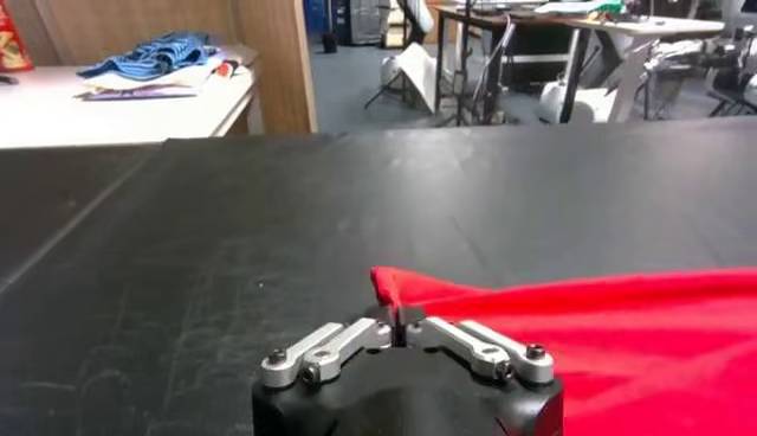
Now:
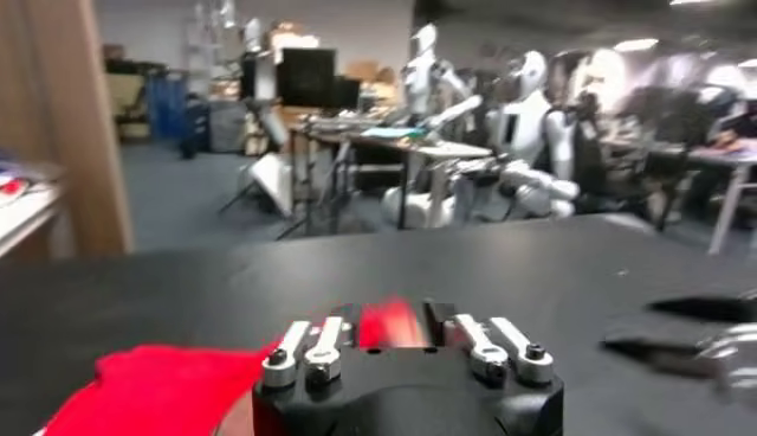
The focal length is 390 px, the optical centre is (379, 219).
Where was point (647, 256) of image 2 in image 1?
out of view
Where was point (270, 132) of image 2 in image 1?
[414, 18]
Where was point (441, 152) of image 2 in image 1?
[650, 28]
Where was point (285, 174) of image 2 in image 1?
[430, 66]
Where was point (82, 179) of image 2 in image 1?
[270, 63]
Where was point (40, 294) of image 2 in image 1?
[283, 168]
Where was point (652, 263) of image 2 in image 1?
out of view
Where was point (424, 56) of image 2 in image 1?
out of view
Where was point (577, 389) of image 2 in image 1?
out of view
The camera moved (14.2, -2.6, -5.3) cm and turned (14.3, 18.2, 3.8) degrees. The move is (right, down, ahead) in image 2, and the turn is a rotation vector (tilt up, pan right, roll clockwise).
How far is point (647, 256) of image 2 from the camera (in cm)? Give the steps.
In image 1: out of view, so can't triangulate
Depth ≈ 65.8 cm
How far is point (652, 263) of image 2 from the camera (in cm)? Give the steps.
In image 1: out of view, so can't triangulate
Depth ≈ 63.1 cm
